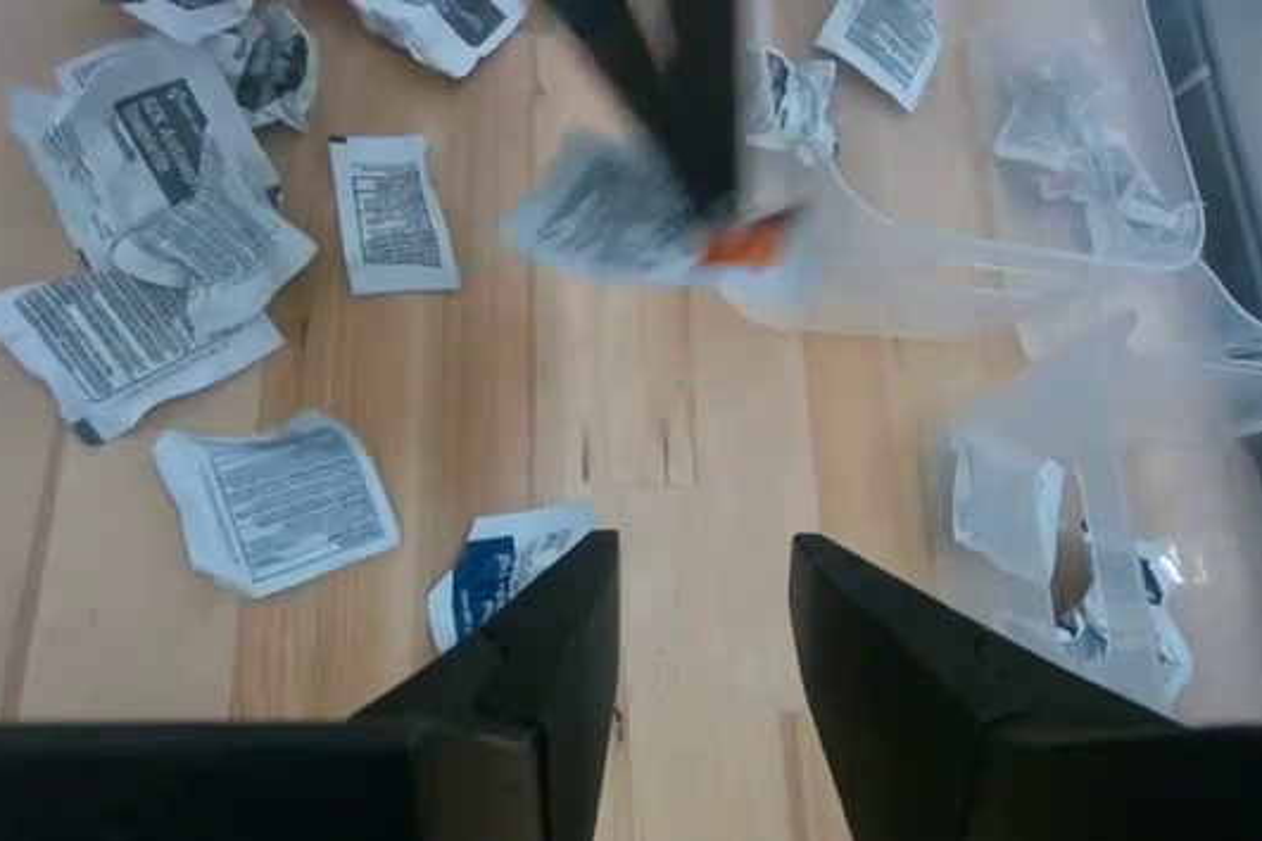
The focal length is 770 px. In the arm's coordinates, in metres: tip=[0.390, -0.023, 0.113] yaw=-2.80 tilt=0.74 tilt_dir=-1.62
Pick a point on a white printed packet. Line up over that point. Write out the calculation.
White printed packet: at (286, 514)
Spot straight below the gripper: (528, 620)
Error right in the image ≈ -0.066 m
Error up in the image ≈ 0.026 m
Image right, in the arm's axes = (cos(yaw), sin(yaw)) = (cos(-2.80), sin(-2.80)) = (-0.942, -0.335)
Image up, in the arm's axes = (-sin(yaw), cos(yaw)) = (0.335, -0.942)
Move = error right * image right + error up * image up = -0.066 * (-0.942, -0.335) + 0.026 * (0.335, -0.942) = (0.071, -0.002) m
Goal = tip + move = (0.390, -0.023) + (0.071, -0.002) = (0.461, -0.025) m
Length of the move = sqrt(0.071^2 + (-0.002)^2) = 0.071 m
Lined up to begin with (within 0.02 m)? 0.071 >= 0.02, so no
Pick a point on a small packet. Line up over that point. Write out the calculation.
Small packet: at (96, 331)
Spot straight below the gripper: (528, 620)
Error right in the image ≈ -0.117 m
Error up in the image ≈ 0.068 m
Image right, in the arm's axes = (cos(yaw), sin(yaw)) = (cos(-2.80), sin(-2.80)) = (-0.942, -0.335)
Image up, in the arm's axes = (-sin(yaw), cos(yaw)) = (0.335, -0.942)
Move = error right * image right + error up * image up = -0.117 * (-0.942, -0.335) + 0.068 * (0.335, -0.942) = (0.133, -0.025) m
Goal = tip + move = (0.390, -0.023) + (0.133, -0.025) = (0.523, -0.048) m
Length of the move = sqrt(0.133^2 + (-0.025)^2) = 0.135 m
Lined up to begin with (within 0.02 m)? 0.135 >= 0.02, so no
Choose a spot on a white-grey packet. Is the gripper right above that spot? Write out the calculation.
White-grey packet: at (112, 138)
Spot straight below the gripper: (528, 620)
Error right in the image ≈ -0.123 m
Error up in the image ≈ 0.123 m
Image right, in the arm's axes = (cos(yaw), sin(yaw)) = (cos(-2.80), sin(-2.80)) = (-0.942, -0.335)
Image up, in the arm's axes = (-sin(yaw), cos(yaw)) = (0.335, -0.942)
Move = error right * image right + error up * image up = -0.123 * (-0.942, -0.335) + 0.123 * (0.335, -0.942) = (0.157, -0.075) m
Goal = tip + move = (0.390, -0.023) + (0.157, -0.075) = (0.547, -0.098) m
Length of the move = sqrt(0.157^2 + (-0.075)^2) = 0.174 m
Lined up (within 0.02 m)? 0.174 >= 0.02, so no
